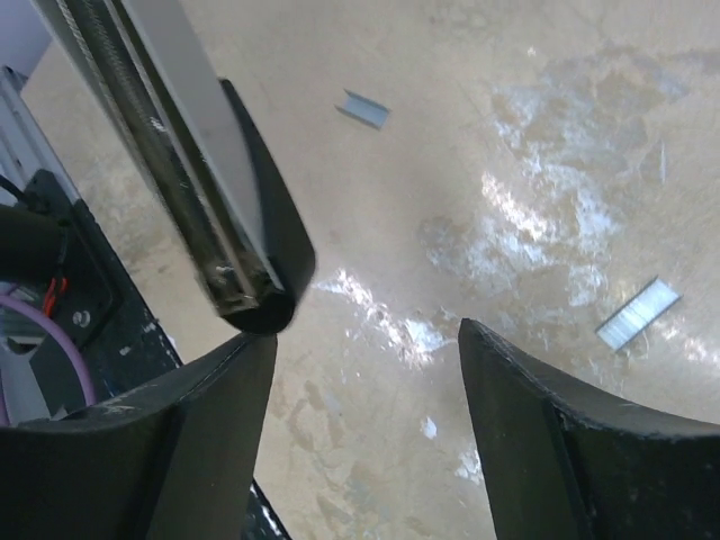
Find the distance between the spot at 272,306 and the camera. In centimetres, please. 12.0 centimetres
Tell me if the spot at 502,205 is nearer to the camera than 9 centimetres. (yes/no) no
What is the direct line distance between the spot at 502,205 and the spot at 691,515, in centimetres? 20.0 centimetres
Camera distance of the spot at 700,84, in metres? 0.202 metres
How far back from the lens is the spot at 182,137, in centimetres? 10.2 centimetres
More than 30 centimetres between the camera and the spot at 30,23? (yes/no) yes
